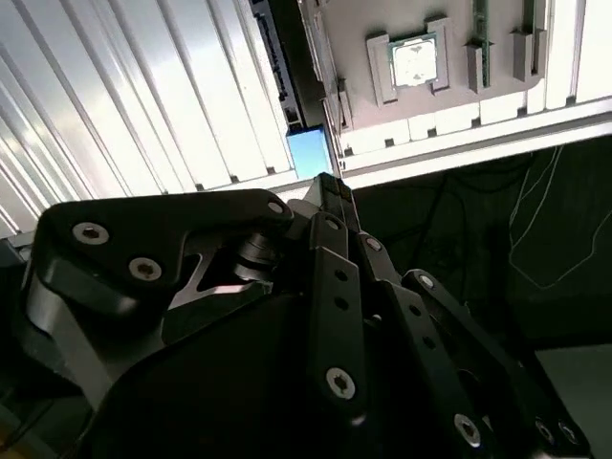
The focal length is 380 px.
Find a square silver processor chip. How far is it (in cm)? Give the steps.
Location: (413, 54)
Endpoints: (412, 38), (416, 85)
Apparent size = sqrt((416 - 412)**2 + (85 - 38)**2) = 47 px
Actual size ~ 3.5 cm
Depth = focal length * actual size / apparent size = 380 * 3.5 / 47 = 28.3 cm
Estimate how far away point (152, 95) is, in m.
0.35
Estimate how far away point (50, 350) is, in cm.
7.9
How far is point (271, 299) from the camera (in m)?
0.09
